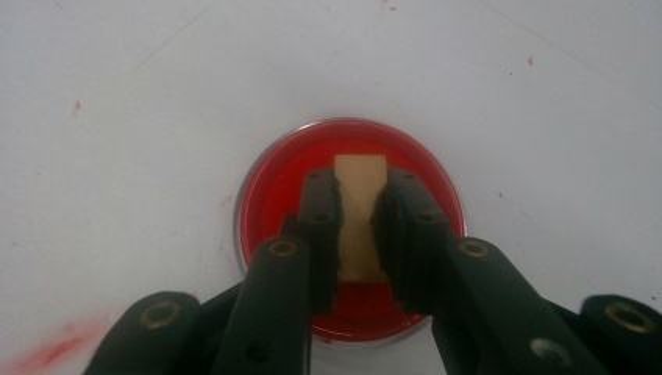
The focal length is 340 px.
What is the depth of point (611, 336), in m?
0.056
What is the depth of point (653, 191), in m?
0.144
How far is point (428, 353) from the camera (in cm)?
11.6
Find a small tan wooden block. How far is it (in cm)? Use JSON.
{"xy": [361, 169], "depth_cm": 9.9}
